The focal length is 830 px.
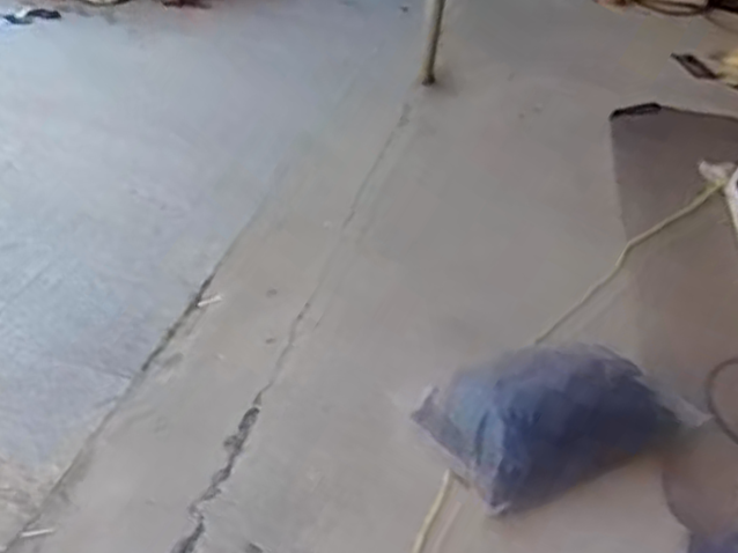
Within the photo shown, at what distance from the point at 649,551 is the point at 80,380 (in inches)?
34.70

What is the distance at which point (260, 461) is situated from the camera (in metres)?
1.114

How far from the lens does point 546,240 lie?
68.29 inches

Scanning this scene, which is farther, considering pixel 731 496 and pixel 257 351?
pixel 257 351

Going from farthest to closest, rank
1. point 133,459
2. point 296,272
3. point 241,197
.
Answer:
point 241,197, point 296,272, point 133,459

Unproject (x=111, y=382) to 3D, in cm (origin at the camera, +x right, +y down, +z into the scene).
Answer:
(-41.9, 17.2, 132.0)

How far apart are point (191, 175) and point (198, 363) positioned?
0.848 metres

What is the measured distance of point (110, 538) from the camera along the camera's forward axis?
100.5 cm

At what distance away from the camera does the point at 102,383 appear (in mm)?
1317

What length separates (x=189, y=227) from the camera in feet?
5.739

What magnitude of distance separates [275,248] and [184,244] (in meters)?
0.199

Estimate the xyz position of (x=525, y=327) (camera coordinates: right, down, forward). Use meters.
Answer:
(0.313, 0.104, 1.697)

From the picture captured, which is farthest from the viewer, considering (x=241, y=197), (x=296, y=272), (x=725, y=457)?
(x=241, y=197)

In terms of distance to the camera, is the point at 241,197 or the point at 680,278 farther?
the point at 241,197

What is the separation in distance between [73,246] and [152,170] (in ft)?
1.343

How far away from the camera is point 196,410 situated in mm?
1209

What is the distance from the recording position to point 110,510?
41.40 inches

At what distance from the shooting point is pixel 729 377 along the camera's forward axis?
144.0 centimetres

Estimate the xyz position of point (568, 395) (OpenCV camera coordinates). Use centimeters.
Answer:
(27.3, 16.4, 116.2)

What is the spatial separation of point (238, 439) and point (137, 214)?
0.806 meters

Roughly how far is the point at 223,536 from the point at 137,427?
0.262 metres

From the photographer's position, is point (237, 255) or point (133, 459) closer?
point (133, 459)

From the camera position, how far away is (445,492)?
1.076 meters
